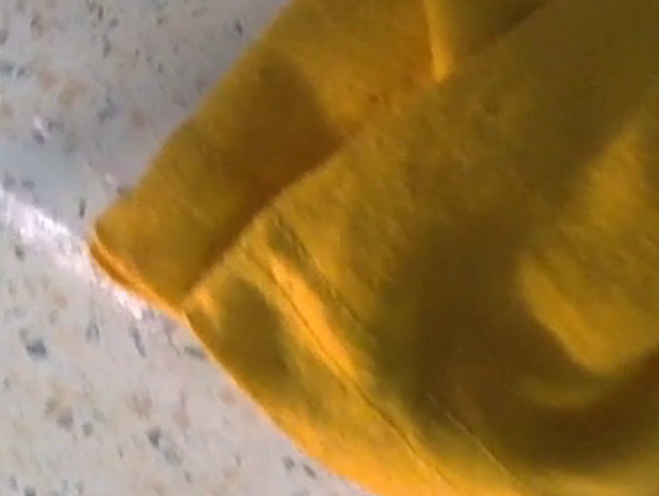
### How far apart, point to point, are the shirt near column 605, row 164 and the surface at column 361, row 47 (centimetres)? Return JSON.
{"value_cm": 3.4}

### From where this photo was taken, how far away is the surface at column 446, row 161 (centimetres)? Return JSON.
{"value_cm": 11.0}

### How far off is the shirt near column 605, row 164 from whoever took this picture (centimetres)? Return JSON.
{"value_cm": 11.0}

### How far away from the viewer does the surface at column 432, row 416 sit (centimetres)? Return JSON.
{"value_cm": 11.4}

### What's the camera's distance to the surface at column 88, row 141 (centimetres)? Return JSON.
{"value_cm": 13.3}

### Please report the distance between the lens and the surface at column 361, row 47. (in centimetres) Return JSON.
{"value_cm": 11.8}

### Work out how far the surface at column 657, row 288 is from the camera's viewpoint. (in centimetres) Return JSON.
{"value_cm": 11.0}

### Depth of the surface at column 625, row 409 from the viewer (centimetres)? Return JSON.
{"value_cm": 11.5}

